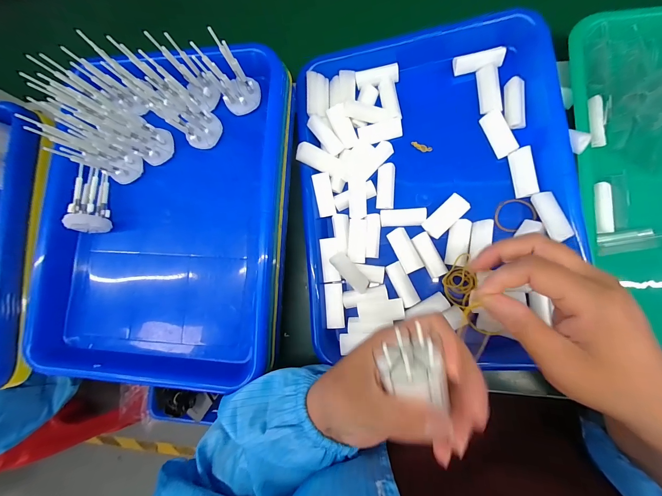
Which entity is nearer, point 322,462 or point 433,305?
point 322,462

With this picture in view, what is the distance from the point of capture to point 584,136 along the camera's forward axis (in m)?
0.254

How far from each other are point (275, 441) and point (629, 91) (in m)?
0.432

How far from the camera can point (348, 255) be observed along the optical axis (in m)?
0.290

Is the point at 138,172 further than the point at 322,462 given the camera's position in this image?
Yes

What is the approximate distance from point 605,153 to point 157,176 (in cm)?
45.4

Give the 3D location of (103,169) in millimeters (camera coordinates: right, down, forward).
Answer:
(-231, -79, 290)

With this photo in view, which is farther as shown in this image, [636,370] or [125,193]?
[125,193]

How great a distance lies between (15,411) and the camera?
0.624 m

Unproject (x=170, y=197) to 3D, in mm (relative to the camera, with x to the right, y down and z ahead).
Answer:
(-176, -55, 313)

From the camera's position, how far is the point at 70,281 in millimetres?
307

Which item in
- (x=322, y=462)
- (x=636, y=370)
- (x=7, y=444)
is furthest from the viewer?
(x=7, y=444)

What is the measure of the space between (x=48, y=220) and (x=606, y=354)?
47.0cm

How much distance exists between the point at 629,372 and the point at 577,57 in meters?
0.287

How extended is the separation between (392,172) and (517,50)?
0.167 metres

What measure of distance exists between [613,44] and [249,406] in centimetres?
46.0

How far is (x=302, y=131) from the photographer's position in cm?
30.9

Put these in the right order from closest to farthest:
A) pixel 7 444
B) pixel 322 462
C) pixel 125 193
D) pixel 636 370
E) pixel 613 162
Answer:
1. pixel 636 370
2. pixel 322 462
3. pixel 613 162
4. pixel 125 193
5. pixel 7 444

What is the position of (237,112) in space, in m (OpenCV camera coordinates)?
(-0.097, -0.139, 0.295)

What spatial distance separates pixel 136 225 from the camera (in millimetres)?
317

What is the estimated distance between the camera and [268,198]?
265 millimetres

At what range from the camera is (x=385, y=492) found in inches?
6.84

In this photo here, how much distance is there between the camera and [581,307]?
6.24 inches
